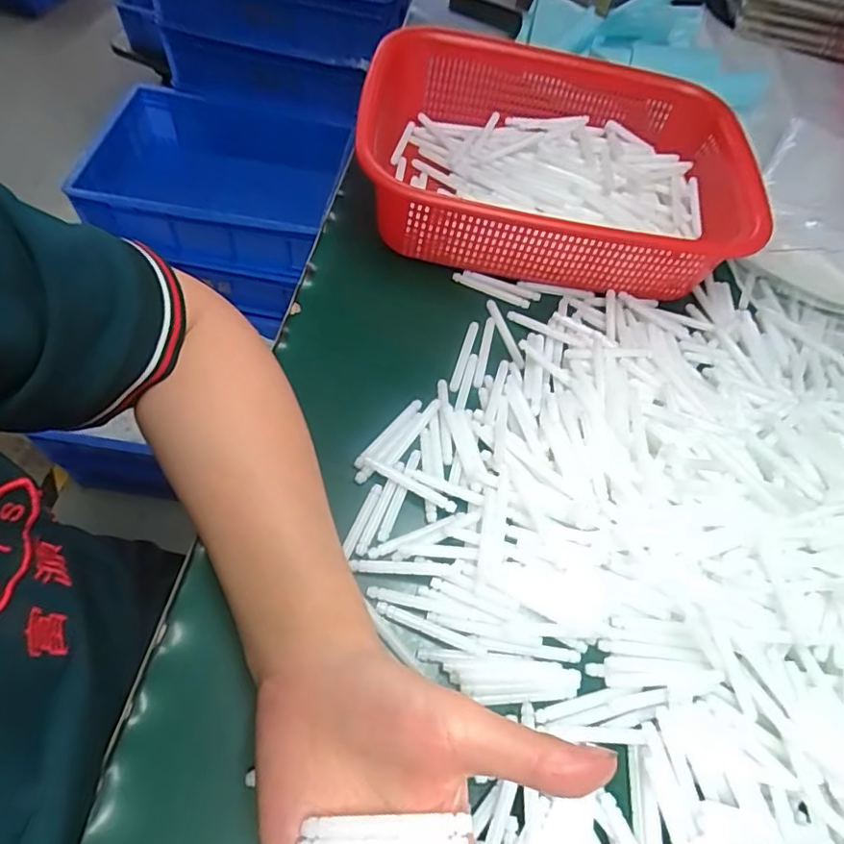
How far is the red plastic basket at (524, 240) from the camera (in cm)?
43.7
